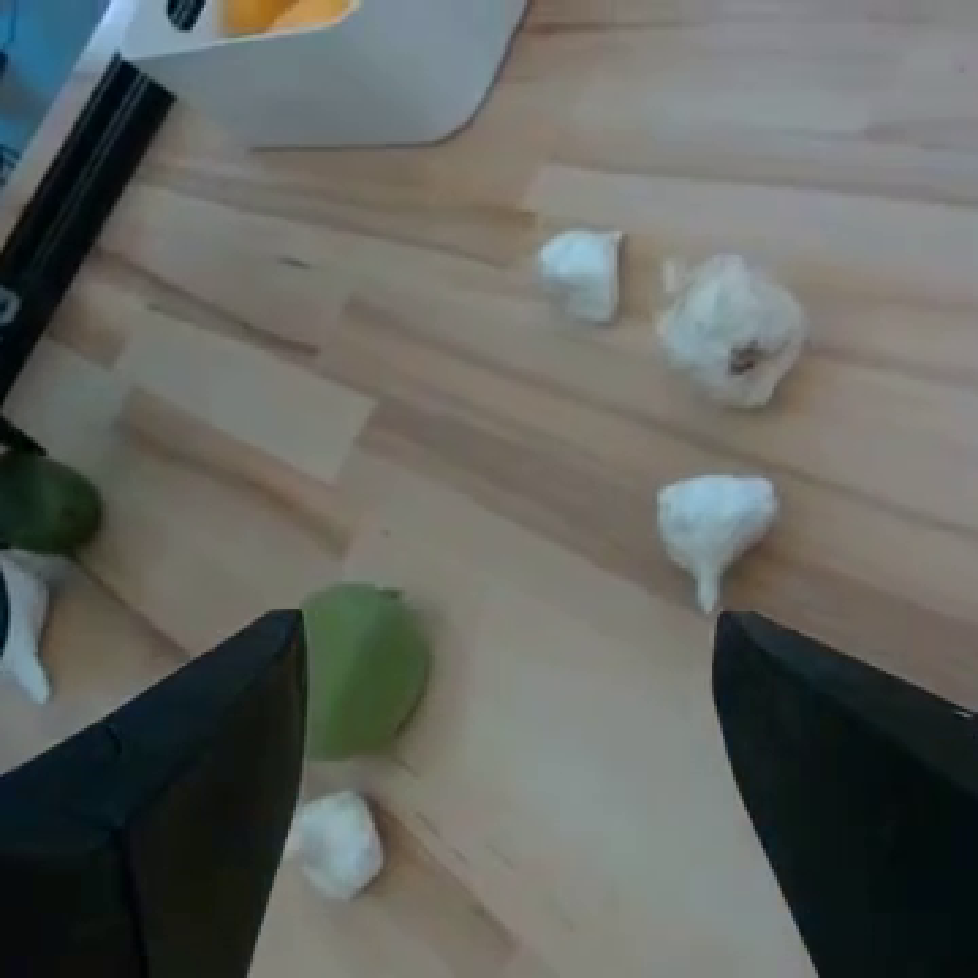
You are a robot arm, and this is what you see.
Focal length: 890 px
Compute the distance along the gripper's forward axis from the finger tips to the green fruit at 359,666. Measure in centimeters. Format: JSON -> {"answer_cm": 15.4}
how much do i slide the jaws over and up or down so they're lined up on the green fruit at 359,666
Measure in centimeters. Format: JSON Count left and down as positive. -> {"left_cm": 3.6, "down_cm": 9.8}
